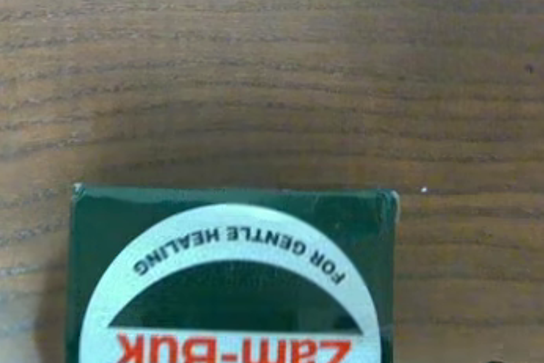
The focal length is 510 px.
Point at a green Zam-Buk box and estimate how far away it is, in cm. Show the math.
Pixel: (230, 326)
Opposite edges: (66, 342), (392, 349)
Apparent size = sqrt((392 - 66)^2 + (349 - 342)^2) = 326 px
Actual size ≈ 6.0 cm
Distance = focal length * actual size / apparent size = 510 * 6.0 / 326 = 9.4 cm
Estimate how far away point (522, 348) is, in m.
0.123
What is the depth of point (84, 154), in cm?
12.1
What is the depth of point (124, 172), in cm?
12.1
